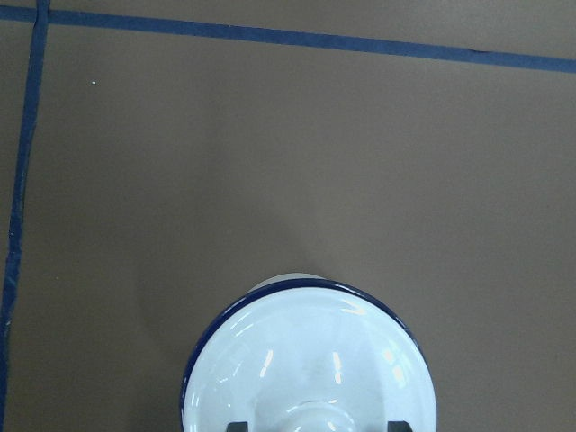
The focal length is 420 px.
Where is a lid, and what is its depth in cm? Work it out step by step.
Location: (310, 360)
Endpoints: (192, 352), (421, 352)
Span in pixels = 421 − 192 = 229 px
True span ≈ 9.6 cm
Distance = focal length × true span / span in pixels = 420 × 9.6 / 229 = 17.6 cm
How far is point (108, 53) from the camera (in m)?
0.28
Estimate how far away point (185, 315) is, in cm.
27.9
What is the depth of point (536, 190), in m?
0.29
